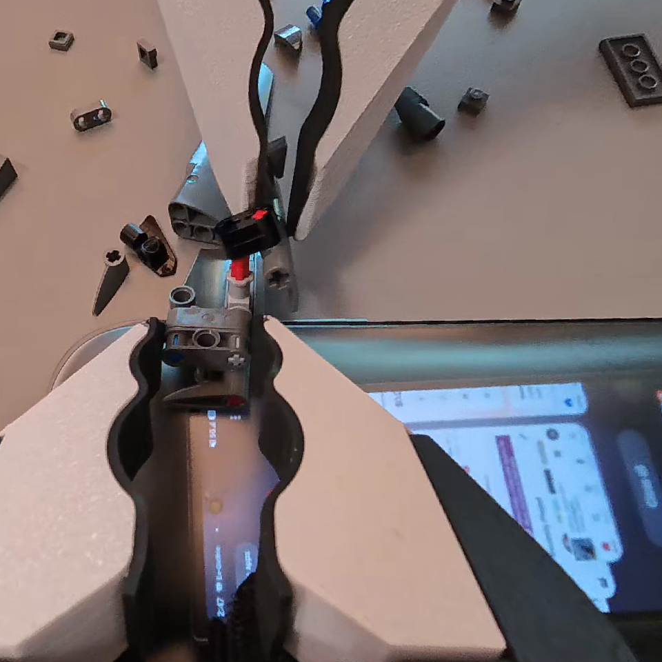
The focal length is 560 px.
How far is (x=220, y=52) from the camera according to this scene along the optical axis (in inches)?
4.78

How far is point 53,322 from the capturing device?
0.17 metres

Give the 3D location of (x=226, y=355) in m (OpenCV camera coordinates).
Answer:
(-0.030, 0.007, 0.141)

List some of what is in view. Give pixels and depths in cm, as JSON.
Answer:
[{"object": "phone", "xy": [607, 494], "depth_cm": 15.8}]

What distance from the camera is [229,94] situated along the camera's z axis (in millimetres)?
126

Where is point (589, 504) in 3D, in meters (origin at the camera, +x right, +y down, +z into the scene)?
(0.061, 0.046, 0.156)

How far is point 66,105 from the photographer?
21.2 centimetres

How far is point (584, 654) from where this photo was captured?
0.07 meters

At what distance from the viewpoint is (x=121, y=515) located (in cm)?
7.1

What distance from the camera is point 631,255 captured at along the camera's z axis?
0.21m

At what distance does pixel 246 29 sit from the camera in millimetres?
120
